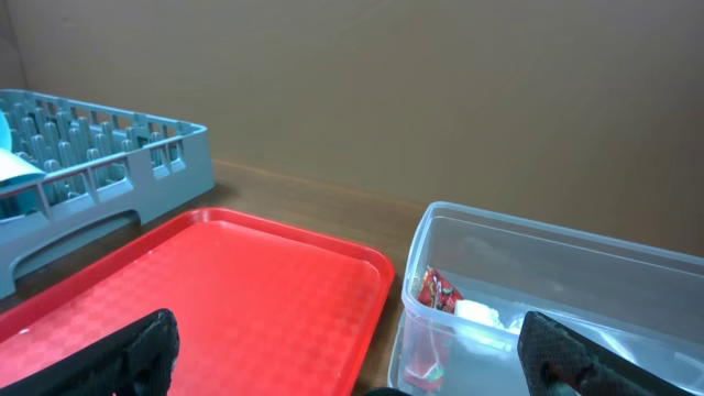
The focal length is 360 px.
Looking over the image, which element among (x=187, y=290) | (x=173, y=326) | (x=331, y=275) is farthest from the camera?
(x=331, y=275)

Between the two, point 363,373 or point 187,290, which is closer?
point 363,373

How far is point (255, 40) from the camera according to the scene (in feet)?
1.97

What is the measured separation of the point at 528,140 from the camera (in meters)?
0.52

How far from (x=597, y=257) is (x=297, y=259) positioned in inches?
12.64

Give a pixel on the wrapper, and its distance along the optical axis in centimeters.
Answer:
(437, 290), 37.1 centimeters

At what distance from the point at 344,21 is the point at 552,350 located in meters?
0.55

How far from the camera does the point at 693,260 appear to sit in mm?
323

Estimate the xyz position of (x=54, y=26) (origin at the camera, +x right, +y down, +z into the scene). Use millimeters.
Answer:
(-619, -357, 744)

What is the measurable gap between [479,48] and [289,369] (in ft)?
1.52

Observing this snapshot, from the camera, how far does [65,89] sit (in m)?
0.81

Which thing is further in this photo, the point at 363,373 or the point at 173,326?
the point at 363,373

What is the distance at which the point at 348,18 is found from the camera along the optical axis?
537 millimetres

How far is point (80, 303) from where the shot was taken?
338 millimetres

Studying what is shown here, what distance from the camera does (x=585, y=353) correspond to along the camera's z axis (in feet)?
0.23

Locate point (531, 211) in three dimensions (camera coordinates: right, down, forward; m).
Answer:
(0.285, 0.023, 0.554)

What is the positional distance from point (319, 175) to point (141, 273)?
1.138 ft

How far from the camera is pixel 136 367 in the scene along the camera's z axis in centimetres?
7.7
